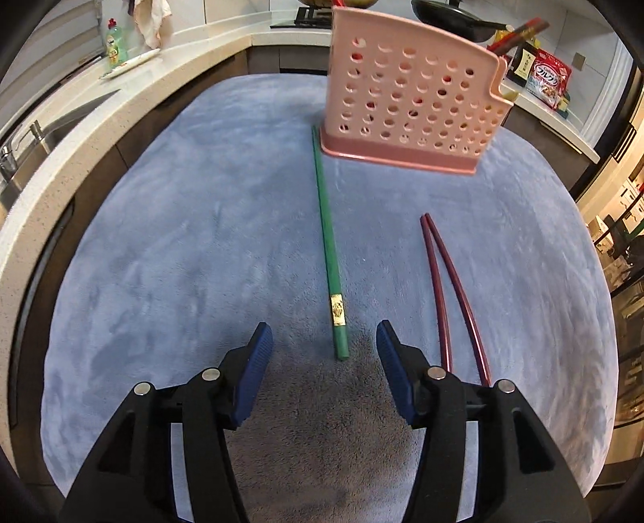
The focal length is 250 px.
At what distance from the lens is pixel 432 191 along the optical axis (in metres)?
0.216

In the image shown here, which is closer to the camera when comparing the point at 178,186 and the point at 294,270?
the point at 294,270

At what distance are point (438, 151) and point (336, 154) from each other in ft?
0.342

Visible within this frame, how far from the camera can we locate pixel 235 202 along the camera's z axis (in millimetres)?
188

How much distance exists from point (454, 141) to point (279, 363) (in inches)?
9.73

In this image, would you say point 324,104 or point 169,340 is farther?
point 324,104

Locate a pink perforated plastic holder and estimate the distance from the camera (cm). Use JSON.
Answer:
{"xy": [410, 105], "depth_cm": 17.1}

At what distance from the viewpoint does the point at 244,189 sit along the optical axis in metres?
0.196

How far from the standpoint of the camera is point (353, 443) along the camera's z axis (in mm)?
113

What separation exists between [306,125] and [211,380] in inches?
10.53

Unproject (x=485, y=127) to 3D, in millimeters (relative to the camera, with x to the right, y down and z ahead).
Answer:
(164, -135, 184)

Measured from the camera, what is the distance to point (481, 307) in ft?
0.525

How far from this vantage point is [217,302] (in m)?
0.147

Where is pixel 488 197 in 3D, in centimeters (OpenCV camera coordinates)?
(18.5, -7.1, 22.6)

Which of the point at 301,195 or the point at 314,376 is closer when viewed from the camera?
the point at 314,376

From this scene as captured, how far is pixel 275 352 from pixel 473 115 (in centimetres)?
25.8

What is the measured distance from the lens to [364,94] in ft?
0.553

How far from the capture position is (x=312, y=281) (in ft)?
0.526
